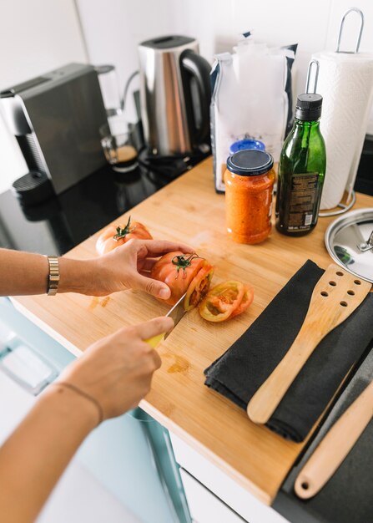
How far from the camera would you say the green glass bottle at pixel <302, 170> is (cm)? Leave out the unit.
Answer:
85
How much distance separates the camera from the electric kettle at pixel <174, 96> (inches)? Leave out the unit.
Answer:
42
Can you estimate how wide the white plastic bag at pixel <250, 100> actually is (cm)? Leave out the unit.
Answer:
13
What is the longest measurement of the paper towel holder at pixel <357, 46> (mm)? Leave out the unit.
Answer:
349
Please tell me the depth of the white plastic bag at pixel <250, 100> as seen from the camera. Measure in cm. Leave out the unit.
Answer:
93
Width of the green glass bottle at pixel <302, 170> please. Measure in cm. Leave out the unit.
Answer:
7
